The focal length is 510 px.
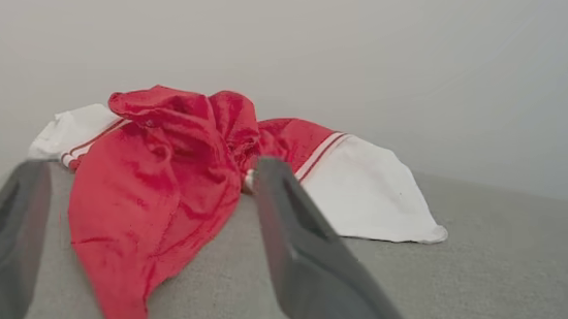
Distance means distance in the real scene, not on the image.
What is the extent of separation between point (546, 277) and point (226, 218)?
22.4cm

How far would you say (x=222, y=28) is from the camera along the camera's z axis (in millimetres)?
686

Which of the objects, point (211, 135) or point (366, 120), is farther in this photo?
point (366, 120)

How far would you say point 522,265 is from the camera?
1.375 ft

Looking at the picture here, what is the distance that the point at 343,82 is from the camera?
71.4 cm

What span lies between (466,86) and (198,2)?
1.181ft

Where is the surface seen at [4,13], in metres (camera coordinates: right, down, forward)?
(-0.424, -0.220, 0.693)

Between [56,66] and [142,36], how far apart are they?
0.158 m

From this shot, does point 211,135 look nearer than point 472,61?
Yes

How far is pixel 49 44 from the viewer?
714 millimetres

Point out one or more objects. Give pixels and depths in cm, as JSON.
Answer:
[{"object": "garment", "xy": [160, 188], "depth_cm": 36.9}]

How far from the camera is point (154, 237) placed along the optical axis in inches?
12.64

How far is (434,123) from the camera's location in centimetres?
73.7

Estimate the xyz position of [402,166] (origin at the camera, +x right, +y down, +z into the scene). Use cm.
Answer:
(9.5, 0.4, 46.2)

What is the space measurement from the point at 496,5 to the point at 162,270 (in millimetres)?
533

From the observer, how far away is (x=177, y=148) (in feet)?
1.427

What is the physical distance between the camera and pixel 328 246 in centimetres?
8.3

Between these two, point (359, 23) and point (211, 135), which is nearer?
point (211, 135)
